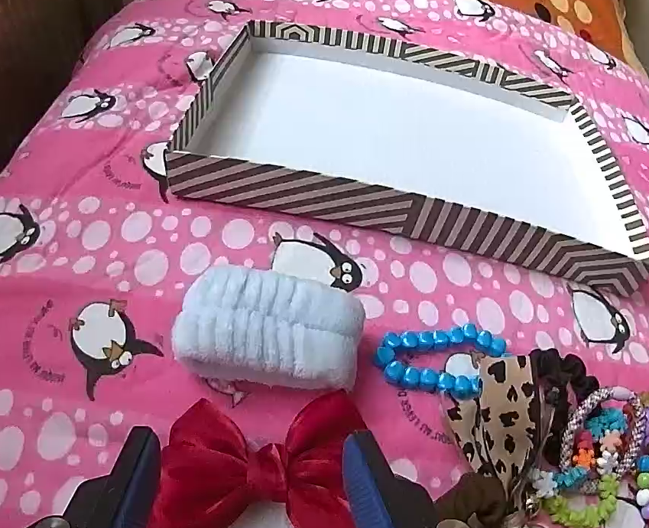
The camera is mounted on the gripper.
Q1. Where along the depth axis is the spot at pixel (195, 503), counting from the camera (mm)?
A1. 154 millimeters

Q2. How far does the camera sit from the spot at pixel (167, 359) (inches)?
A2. 8.5 inches

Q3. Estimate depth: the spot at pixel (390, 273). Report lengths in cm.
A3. 26.9 centimeters

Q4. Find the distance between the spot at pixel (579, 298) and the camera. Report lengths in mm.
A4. 283 millimeters

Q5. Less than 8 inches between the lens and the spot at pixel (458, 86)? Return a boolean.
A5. false

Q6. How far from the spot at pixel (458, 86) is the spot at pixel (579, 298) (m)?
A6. 0.242 meters

